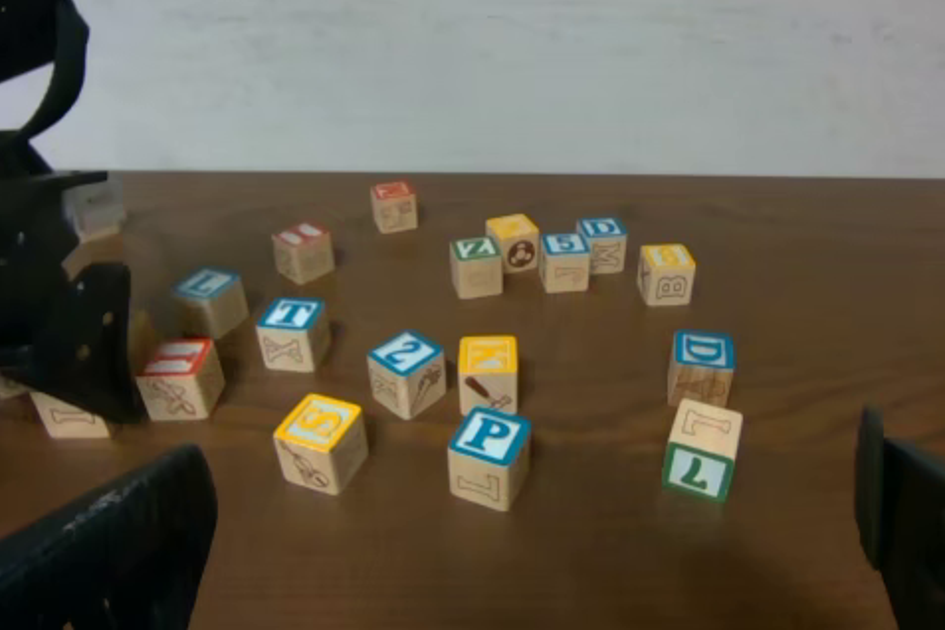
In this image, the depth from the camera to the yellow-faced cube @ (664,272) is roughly 42.6 cm.
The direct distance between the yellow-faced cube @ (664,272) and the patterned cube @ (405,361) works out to 18.5 cm.
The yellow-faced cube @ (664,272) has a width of 3.6 cm.
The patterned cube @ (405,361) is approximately 4.4 cm in width.
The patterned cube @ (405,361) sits 33.4 cm from the camera.
